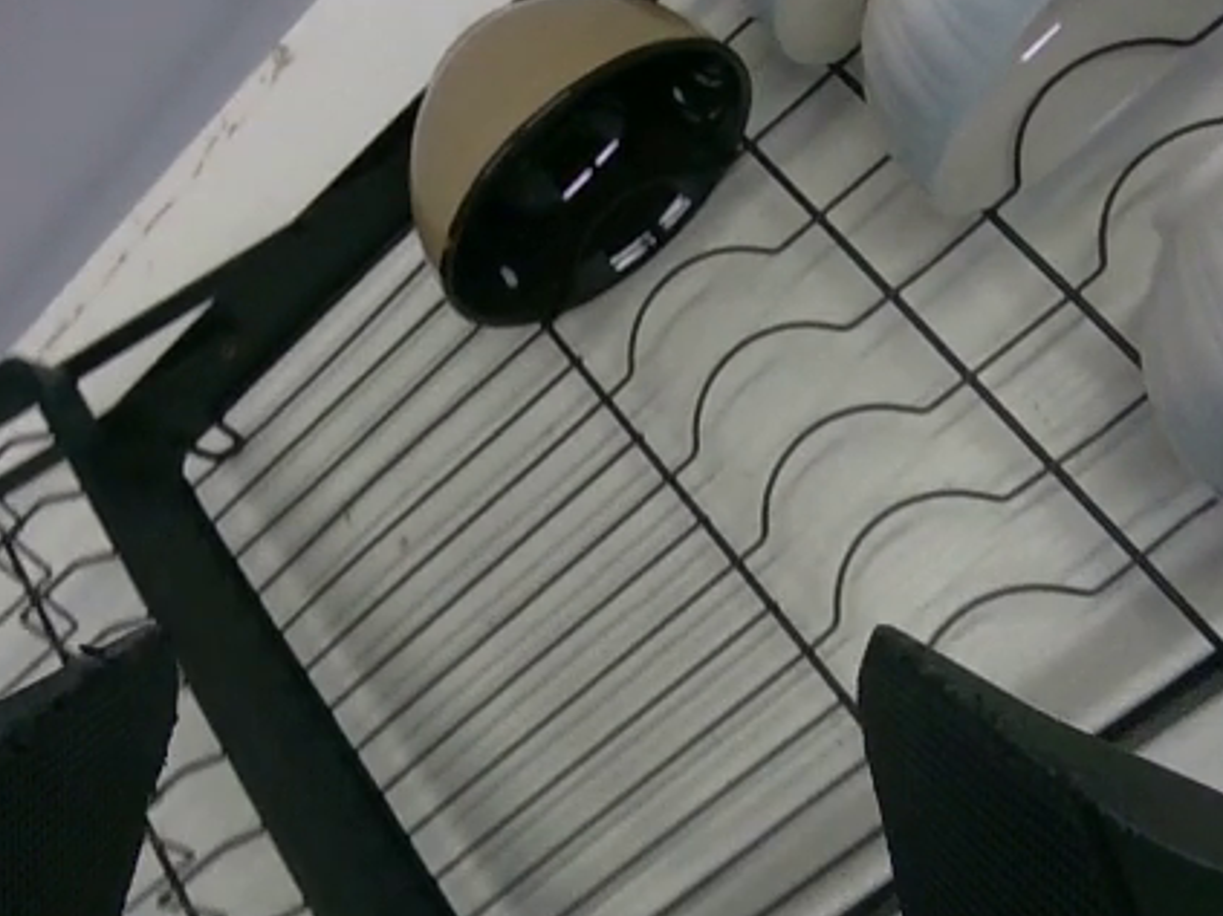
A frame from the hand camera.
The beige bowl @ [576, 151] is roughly 101 mm across.
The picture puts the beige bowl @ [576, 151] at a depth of 365 mm.
